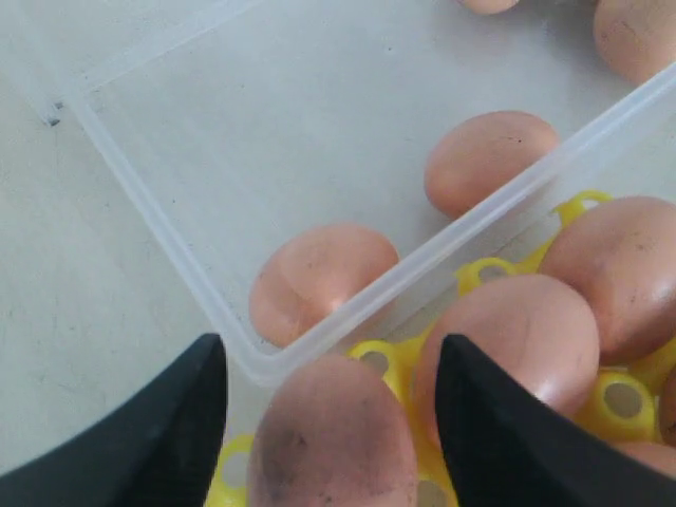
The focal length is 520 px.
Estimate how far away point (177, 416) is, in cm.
8.5
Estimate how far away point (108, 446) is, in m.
0.073
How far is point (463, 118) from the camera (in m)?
0.268
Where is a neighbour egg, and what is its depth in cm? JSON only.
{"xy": [327, 263], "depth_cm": 18.0}
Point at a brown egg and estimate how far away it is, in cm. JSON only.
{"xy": [334, 440], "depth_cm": 12.1}
